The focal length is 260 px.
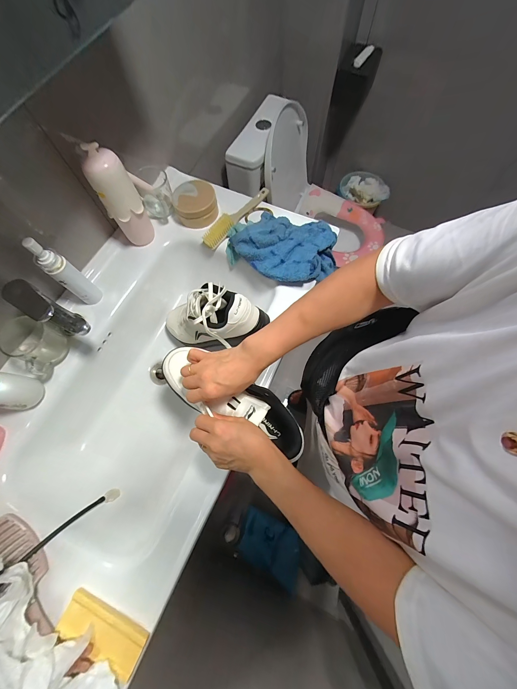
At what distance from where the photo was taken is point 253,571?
3.194 ft

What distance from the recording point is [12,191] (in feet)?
2.225

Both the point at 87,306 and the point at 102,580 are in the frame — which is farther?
the point at 87,306

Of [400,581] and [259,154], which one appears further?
[259,154]

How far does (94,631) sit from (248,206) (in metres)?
0.857

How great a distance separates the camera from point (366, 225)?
1.183m

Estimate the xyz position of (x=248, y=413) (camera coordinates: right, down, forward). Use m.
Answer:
(-0.016, 0.110, 0.408)

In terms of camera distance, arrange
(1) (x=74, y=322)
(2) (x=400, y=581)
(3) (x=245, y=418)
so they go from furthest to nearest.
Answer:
1. (1) (x=74, y=322)
2. (3) (x=245, y=418)
3. (2) (x=400, y=581)

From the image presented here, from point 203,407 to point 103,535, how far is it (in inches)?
11.89

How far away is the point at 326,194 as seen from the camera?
1.202 meters

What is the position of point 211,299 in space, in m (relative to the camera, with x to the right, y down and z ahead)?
(-0.094, -0.092, 0.521)

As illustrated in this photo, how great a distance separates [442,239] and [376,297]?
0.090 metres

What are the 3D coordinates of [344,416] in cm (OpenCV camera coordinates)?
(12.4, 10.4, 37.4)

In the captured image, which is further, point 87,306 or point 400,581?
point 87,306

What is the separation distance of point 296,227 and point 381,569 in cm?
62.0

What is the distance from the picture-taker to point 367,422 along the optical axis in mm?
317

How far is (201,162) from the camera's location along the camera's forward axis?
0.961 meters

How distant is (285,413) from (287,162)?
1249 mm

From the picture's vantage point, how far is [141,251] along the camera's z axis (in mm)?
655

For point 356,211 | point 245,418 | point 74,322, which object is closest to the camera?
point 245,418

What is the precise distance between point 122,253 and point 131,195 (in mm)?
162

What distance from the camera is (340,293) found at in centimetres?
31.8

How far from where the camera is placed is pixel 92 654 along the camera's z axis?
362 millimetres
